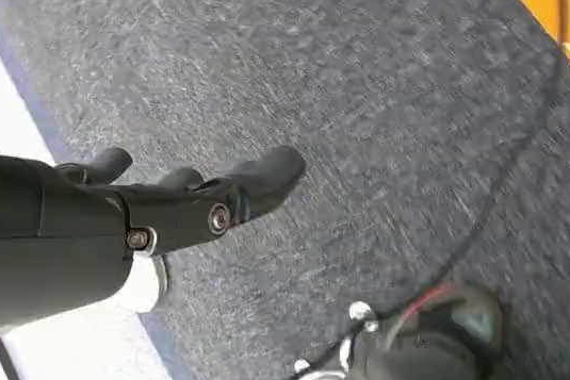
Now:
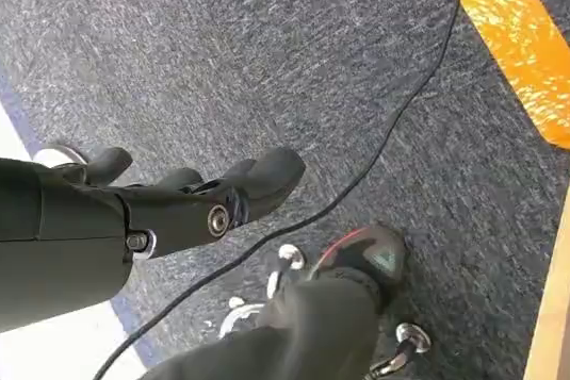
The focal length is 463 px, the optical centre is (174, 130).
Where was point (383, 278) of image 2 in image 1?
[478, 345]
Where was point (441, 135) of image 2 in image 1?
[537, 181]
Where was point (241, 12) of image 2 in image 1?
[296, 55]
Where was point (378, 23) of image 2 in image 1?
[451, 61]
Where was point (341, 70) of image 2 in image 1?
[411, 112]
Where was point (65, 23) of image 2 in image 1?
[114, 75]
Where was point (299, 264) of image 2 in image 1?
[374, 326]
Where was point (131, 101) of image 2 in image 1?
[182, 151]
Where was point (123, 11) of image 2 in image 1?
[172, 60]
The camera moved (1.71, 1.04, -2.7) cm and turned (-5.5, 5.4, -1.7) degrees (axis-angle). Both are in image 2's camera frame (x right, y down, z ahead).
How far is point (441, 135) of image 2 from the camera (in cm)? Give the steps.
In image 1: (537, 181)
Lens distortion: too large to triangulate
Estimated depth ~ 57.1 cm
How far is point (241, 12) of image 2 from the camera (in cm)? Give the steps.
In image 1: (296, 55)
Lens distortion: small
With the camera's turn undone = (296, 55) rotated by (5.5, -5.4, 1.7) degrees = (255, 14)
Disparity in x = 255 - 241 = 14 px
Pixels from centre = 255 - 174 = 81 px
Depth = (focal length * move right - pixels from centre * move ahead) / disparity = (463 * 1.71 - 81 * (-2.7)) / 14 = (791.73 - (-218.7)) / 14 = 1010.43 / 14 = 72.2 cm
